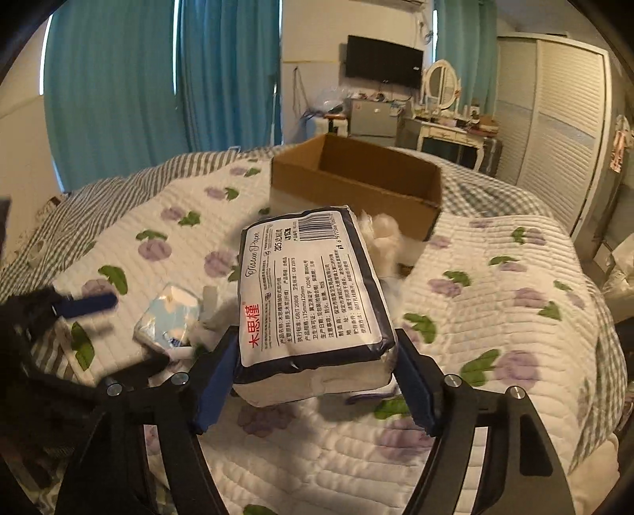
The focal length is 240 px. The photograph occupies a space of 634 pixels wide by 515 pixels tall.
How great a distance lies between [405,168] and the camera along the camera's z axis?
38.6cm

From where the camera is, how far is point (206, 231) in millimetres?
342

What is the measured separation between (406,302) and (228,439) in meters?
0.23

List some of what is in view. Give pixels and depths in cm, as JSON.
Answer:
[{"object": "tissue pack", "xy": [313, 289], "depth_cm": 11.0}, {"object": "quilt", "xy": [495, 317], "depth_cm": 20.0}, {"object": "box", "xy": [357, 186], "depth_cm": 25.8}]

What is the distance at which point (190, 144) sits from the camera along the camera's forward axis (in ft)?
6.07

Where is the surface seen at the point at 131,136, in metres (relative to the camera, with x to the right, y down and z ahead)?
(-1.110, -0.777, 0.996)

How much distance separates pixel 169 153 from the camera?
1.53 m

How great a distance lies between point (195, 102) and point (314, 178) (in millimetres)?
2206

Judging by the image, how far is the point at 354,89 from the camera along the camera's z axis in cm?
173.6

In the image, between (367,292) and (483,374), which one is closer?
(367,292)

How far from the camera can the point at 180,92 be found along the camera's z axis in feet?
4.93

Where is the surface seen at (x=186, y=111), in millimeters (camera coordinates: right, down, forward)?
(-1162, -1380, 1643)

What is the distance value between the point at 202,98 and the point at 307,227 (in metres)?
2.33

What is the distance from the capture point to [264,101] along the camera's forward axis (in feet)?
5.92

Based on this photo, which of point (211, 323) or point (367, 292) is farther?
point (211, 323)

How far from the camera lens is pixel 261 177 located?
47.7 cm

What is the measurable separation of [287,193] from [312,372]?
9.99 inches

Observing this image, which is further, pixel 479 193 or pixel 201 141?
pixel 201 141
